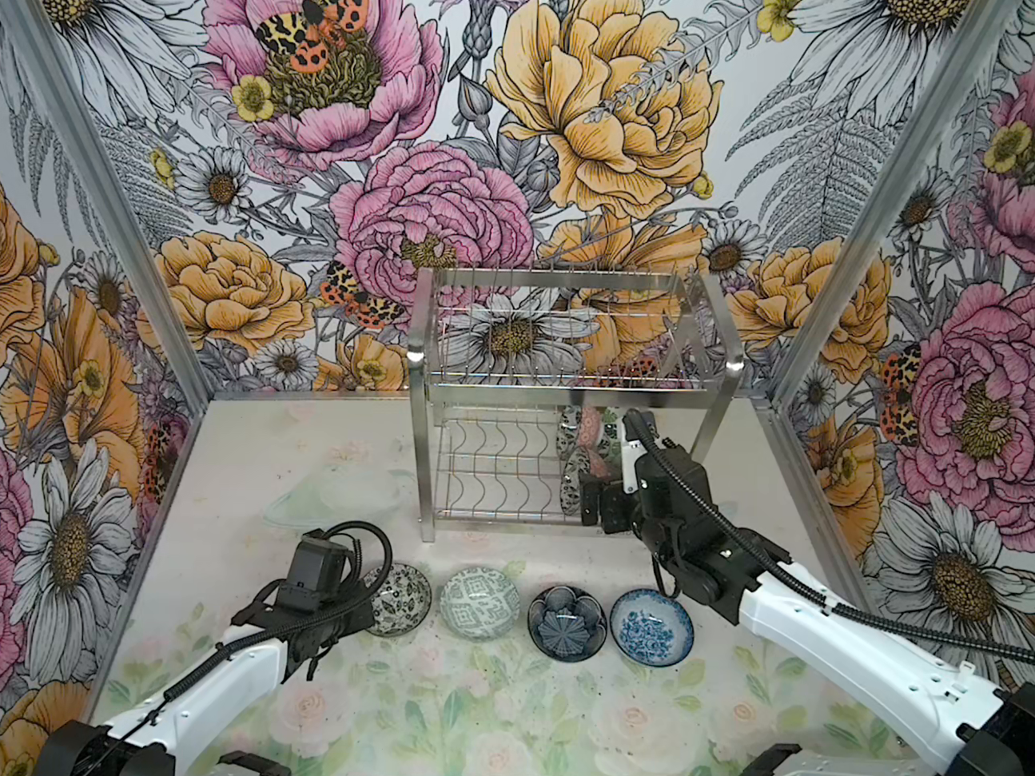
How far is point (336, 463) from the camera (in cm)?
112.1
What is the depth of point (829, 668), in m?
0.504
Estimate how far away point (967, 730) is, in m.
0.420
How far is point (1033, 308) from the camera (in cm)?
72.7
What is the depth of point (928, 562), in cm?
89.7
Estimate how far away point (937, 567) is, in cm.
87.8
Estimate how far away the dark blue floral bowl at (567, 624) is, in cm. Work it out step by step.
True size ~ 11.1 cm
Edge pixels: (567, 585), (567, 662)
Apparent size = 662 - 585 = 77 px
Focal length ~ 610 px
Distance = focal length * true size / apparent size = 610 * 11.1 / 77 = 87.9 cm
